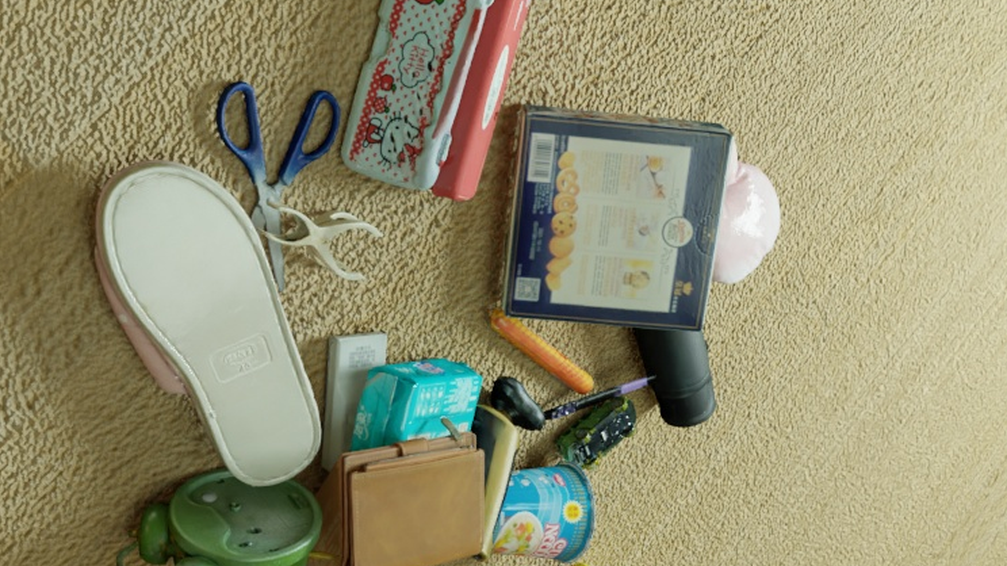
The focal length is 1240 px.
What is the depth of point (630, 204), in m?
1.06
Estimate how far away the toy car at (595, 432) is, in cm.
122.7
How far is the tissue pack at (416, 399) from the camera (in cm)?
105.6
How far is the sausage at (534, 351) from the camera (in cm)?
115.8
